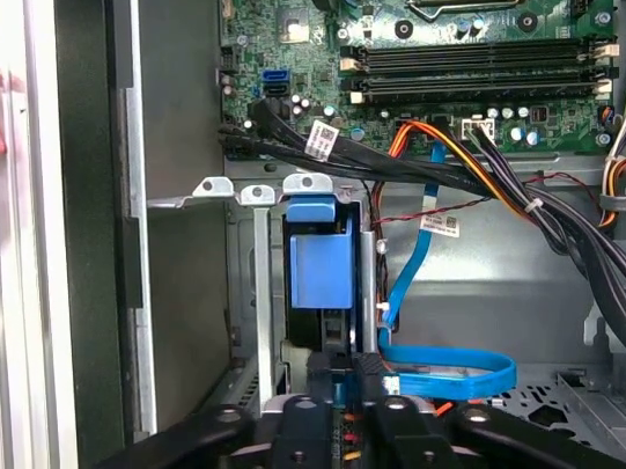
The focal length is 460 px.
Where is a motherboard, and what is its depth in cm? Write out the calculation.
Pixel: (369, 22)
Opposite edges: (221, 33), (615, 33)
Span in pixels = 615 - 221 = 394 px
True span ≈ 24.6 cm
Distance = focal length · true span / span in pixels = 460 · 24.6 / 394 = 28.7 cm
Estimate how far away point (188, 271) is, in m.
0.248
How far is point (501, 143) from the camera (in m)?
0.285
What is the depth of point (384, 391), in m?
0.130
